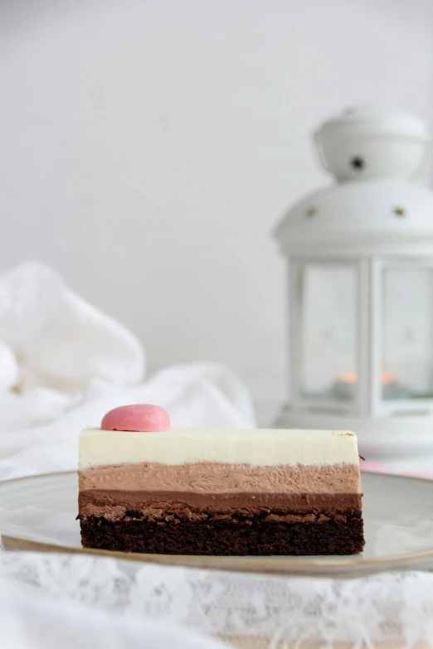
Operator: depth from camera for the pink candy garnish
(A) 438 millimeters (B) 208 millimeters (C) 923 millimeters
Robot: A
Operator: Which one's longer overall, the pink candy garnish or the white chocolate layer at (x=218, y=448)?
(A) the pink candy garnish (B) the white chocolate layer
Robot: B
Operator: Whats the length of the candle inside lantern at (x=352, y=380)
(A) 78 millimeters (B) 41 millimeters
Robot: B
